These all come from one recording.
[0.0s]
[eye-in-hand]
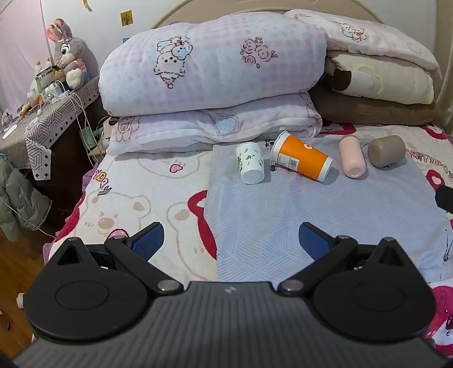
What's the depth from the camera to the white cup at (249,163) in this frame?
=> ~18.2 inches.
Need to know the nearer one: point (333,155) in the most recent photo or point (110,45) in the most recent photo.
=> Point (333,155) in the most recent photo.
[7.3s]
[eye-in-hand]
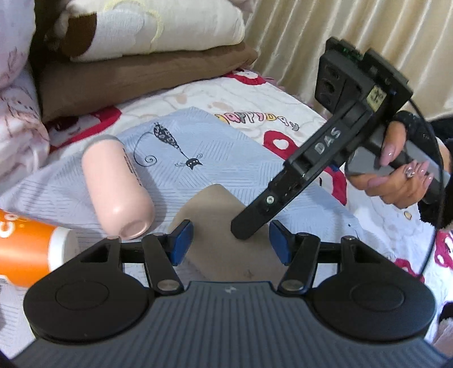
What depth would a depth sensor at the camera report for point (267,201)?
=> ~5.3 inches.
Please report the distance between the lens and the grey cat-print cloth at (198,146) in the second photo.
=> ~13.0 inches.
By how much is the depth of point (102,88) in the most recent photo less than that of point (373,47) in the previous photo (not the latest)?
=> 6.0 inches.
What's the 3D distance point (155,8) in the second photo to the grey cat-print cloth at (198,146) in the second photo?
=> ~11.3 inches.
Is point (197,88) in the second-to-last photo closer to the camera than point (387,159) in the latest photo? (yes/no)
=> No.
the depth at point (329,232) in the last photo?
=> ~11.0 inches.
